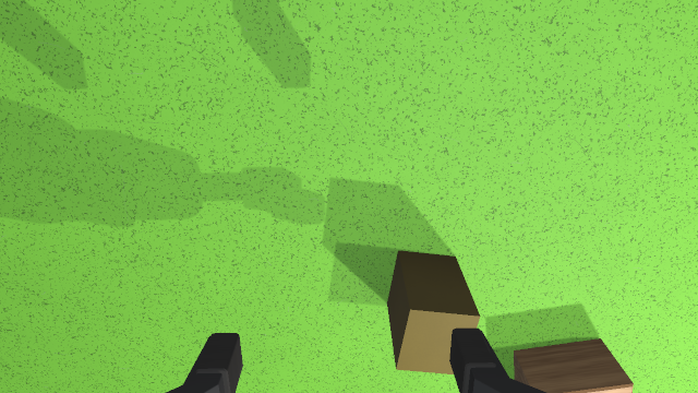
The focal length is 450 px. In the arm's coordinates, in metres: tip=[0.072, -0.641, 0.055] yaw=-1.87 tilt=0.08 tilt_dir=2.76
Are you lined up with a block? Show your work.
Block: pixel (428, 310)
Going straight down, the gripper lands at: (345, 229)
Offset right in the image ≈ 0.039 m
Offset up in the image ≈ -0.014 m
Image right, in the arm's axes = (cos(yaw), sin(yaw)) = (cos(-1.87), sin(-1.87)) = (-0.295, -0.956)
Image up, in the arm's axes = (-sin(yaw), cos(yaw)) = (0.956, -0.295)
Move = offset right × image right + offset up × image up = 0.039 × (-0.295, -0.956) + (-0.014) × (0.956, -0.295) = (-0.025, -0.033) m
Goal = tip + move = (0.072, -0.641) + (-0.025, -0.033) = (0.047, -0.674) m
Distance to move = √((-0.025)² + (-0.033)²) = 0.041 m
Lined up (within 0.02 m)? 0.041 ≥ 0.02, so no
